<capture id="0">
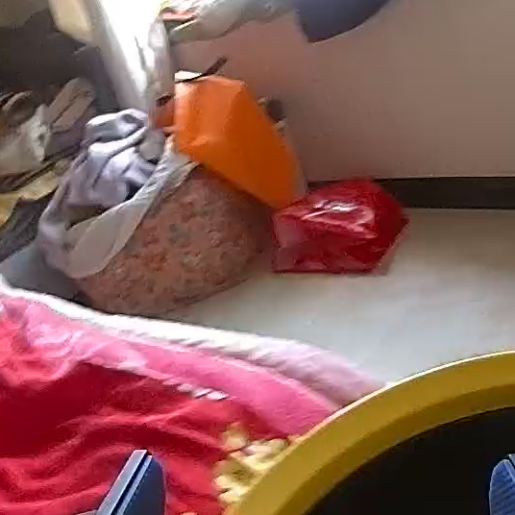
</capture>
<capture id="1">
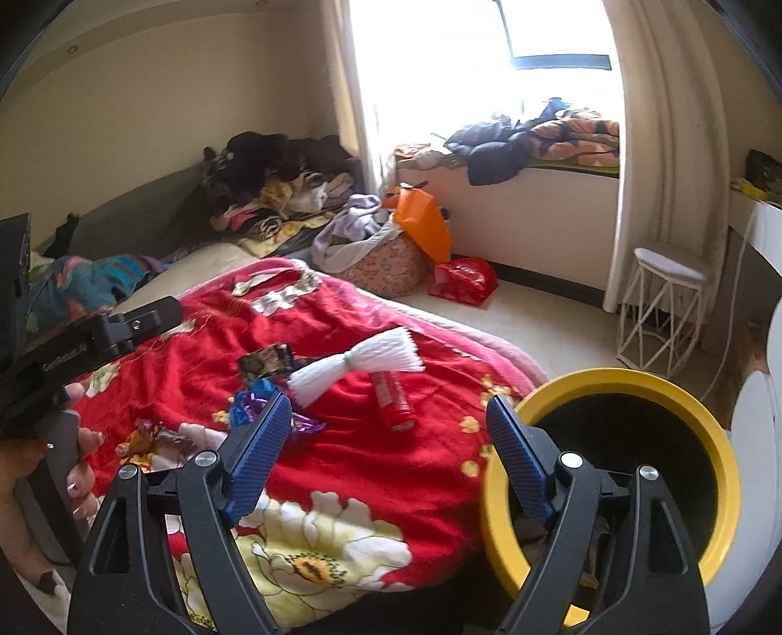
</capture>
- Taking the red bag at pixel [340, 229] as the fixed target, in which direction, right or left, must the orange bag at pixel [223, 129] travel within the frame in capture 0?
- right
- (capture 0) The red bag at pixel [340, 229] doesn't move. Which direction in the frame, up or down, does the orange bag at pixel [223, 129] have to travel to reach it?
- down
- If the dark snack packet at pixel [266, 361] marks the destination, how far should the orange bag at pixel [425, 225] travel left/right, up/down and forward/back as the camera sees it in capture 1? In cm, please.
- left: 33.2 centimetres, down: 54.2 centimetres, back: 116.0 centimetres
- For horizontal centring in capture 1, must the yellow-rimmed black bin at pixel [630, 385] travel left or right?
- left
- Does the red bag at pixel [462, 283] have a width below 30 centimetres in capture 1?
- no
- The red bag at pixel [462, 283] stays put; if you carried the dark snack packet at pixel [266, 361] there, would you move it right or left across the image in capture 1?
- right
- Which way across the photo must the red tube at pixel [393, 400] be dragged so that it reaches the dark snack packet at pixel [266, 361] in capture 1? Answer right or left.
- left
